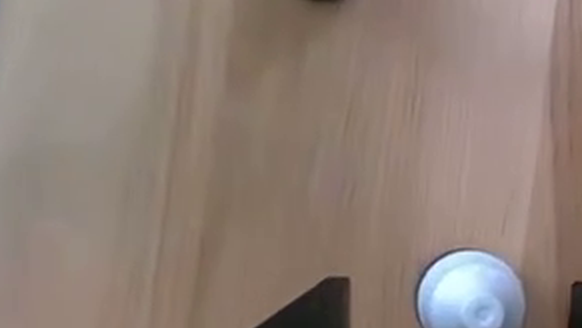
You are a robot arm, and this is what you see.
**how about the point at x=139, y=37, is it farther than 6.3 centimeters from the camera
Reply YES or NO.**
YES

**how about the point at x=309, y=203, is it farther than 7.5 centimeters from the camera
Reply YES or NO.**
YES

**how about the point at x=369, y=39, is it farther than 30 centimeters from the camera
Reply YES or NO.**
NO

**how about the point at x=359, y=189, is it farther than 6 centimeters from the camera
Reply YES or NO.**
YES

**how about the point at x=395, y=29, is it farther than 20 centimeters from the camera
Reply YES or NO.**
NO

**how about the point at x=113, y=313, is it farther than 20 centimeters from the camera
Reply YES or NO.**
NO

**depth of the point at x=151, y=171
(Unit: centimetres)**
15

